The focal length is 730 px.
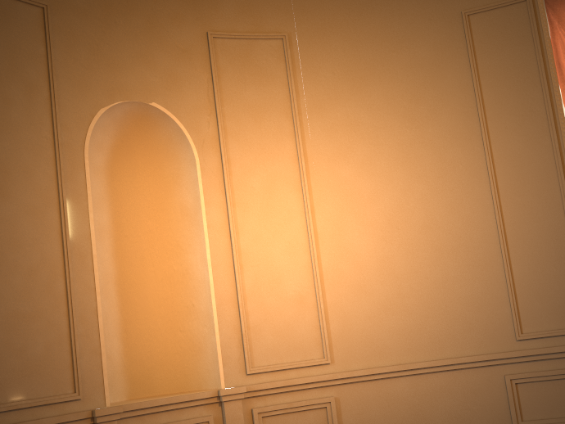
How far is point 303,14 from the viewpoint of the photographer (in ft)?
20.9

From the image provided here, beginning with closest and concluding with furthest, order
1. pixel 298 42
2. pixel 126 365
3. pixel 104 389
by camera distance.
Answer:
pixel 104 389 < pixel 126 365 < pixel 298 42

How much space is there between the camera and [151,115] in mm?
5798

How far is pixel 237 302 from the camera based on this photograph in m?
5.67

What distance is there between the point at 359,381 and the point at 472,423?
0.97 meters

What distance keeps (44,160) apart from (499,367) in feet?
12.6

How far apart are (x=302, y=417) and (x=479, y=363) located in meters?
1.50

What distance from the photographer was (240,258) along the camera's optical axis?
5.76 meters

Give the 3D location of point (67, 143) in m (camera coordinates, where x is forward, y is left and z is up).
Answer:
(5.15, 1.52, 0.48)

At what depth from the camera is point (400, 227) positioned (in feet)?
20.0

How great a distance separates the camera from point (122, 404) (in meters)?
5.01

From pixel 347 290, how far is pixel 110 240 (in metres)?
1.96

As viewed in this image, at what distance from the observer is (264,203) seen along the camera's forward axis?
5.94 meters

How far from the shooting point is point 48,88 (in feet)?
16.8

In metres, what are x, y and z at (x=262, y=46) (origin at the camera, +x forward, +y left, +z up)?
(6.24, 0.17, 1.41)

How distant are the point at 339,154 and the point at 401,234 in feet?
2.81

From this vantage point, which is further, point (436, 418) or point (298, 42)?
point (298, 42)

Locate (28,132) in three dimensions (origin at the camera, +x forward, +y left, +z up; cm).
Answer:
(493, 172, 54)

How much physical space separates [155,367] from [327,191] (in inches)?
79.1

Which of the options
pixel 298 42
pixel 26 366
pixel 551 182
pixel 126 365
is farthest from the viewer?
pixel 298 42

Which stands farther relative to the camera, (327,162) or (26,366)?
(327,162)

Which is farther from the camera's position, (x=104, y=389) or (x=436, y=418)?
(x=436, y=418)

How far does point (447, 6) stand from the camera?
6.37 metres
